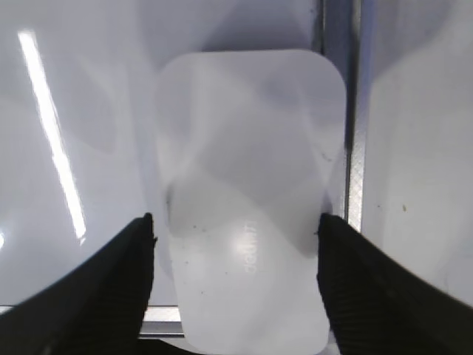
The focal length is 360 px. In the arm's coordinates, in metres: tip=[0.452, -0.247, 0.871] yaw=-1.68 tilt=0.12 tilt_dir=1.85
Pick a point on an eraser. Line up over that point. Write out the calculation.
Eraser: at (251, 186)
Going straight down, the gripper lands at: (236, 223)
Gap right in the image ~ 0.004 m
Gap up in the image ~ 0.015 m
Image right, in the arm's axes = (cos(yaw), sin(yaw)) = (cos(-1.68), sin(-1.68)) = (-0.109, -0.994)
Image up, in the arm's axes = (-sin(yaw), cos(yaw)) = (0.994, -0.109)
Move = gap right * image right + gap up * image up = 0.004 * (-0.109, -0.994) + 0.015 * (0.994, -0.109) = (0.014, -0.006) m
Target = tip + move = (0.452, -0.247) + (0.014, -0.006) = (0.466, -0.253) m
Distance to move = sqrt(0.014**2 + (-0.006)**2) = 0.015 m
Lined up before the move (within 0.02 m)? 0.015 < 0.02, so yes
